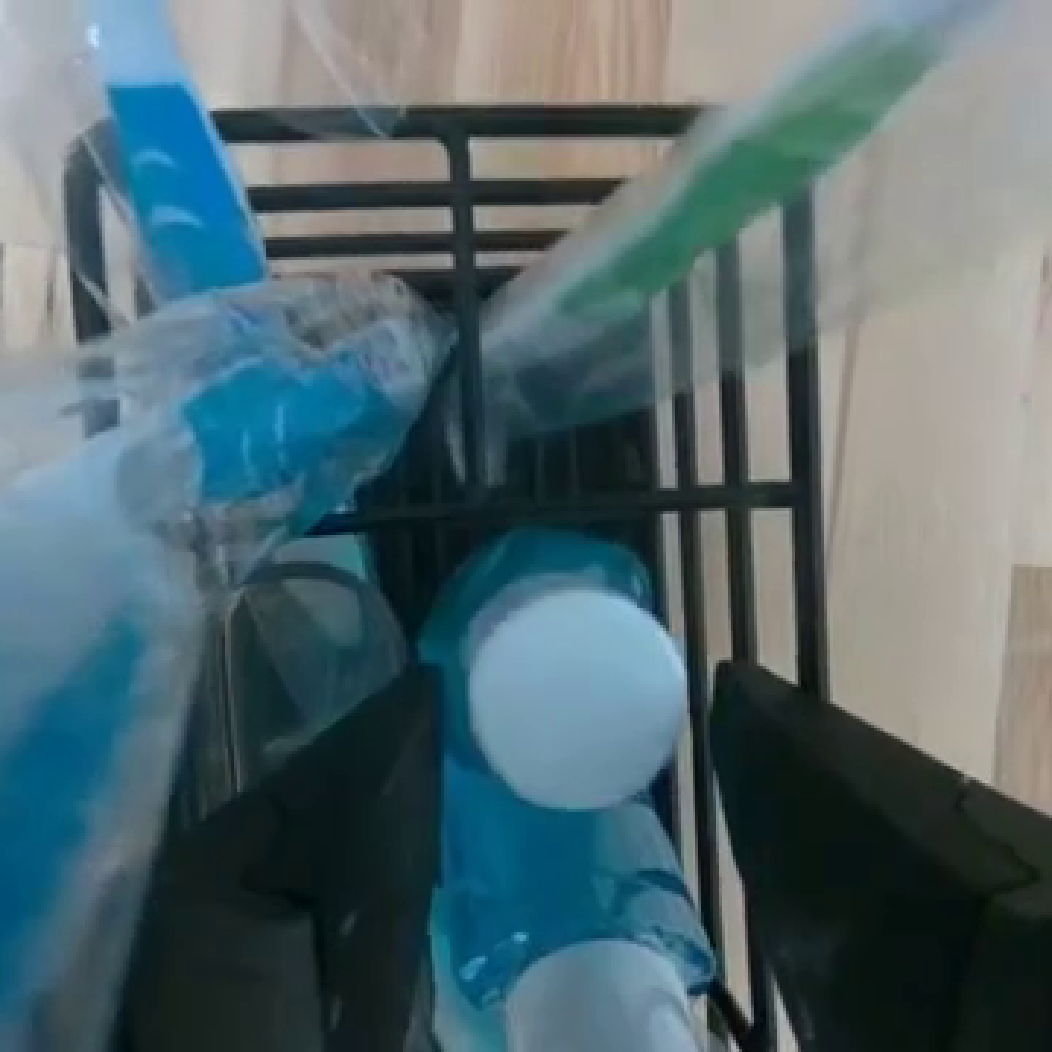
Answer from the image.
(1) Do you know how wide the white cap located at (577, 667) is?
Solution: 2.1 cm
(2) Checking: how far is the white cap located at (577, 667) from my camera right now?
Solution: 9.2 cm
